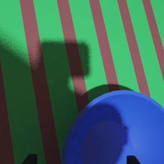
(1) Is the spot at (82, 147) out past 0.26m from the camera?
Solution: no
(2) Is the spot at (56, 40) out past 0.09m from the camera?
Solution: yes
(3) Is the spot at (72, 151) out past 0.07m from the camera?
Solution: yes
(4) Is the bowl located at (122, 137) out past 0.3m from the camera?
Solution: no
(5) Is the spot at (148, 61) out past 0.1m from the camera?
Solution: yes
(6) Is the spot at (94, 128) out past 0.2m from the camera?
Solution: no
